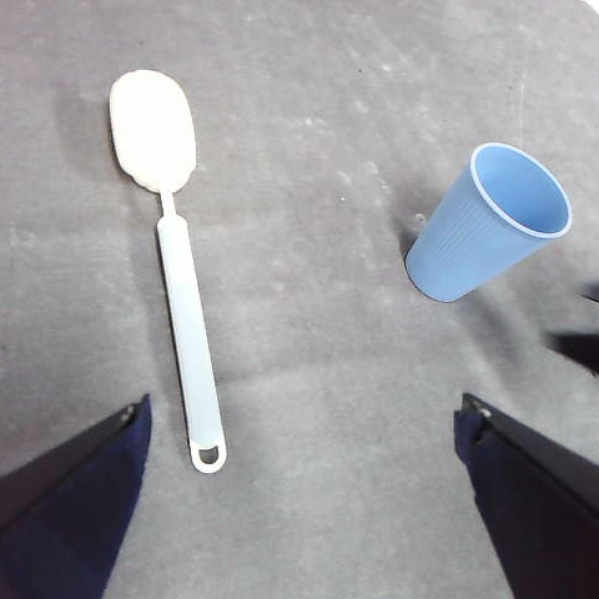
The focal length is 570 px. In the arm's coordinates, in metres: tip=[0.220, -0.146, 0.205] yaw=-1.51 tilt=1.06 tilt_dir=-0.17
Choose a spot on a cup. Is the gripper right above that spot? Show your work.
Cup: pixel (488, 242)
Going straight down, the gripper lands at: (156, 582)
Offset right in the image ≈ 0.181 m
Offset up in the image ≈ 0.211 m
Image right, in the arm's axes = (cos(yaw), sin(yaw)) = (cos(-1.51), sin(-1.51)) = (0.061, -0.998)
Image up, in the arm's axes = (-sin(yaw), cos(yaw)) = (0.998, 0.061)
Move = offset right × image right + offset up × image up = 0.181 × (0.061, -0.998) + 0.211 × (0.998, 0.061) = (0.222, -0.168) m
New position = tip + move = (0.220, -0.146) + (0.222, -0.168) = (0.442, -0.314) m
Length of the move = √(0.222² + (-0.168)²) = 0.278 m
Lined up (within 0.02 m)? 0.278 ≥ 0.02, so no
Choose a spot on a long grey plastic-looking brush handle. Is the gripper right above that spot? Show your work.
Long grey plastic-looking brush handle: pixel (205, 431)
Going straight down, the gripper lands at: (156, 582)
Offset right in the image ≈ 0.013 m
Offset up in the image ≈ 0.074 m
Image right, in the arm's axes = (cos(yaw), sin(yaw)) = (cos(-1.51), sin(-1.51)) = (0.061, -0.998)
Image up, in the arm's axes = (-sin(yaw), cos(yaw)) = (0.998, 0.061)
Move = offset right × image right + offset up × image up = 0.013 × (0.061, -0.998) + 0.074 × (0.998, 0.061) = (0.075, -0.008) m
New position = tip + move = (0.220, -0.146) + (0.075, -0.008) = (0.295, -0.154) m
Length of the move = √(0.075² + (-0.008)²) = 0.075 m
Lined up (within 0.02 m)? 0.075 ≥ 0.02, so no
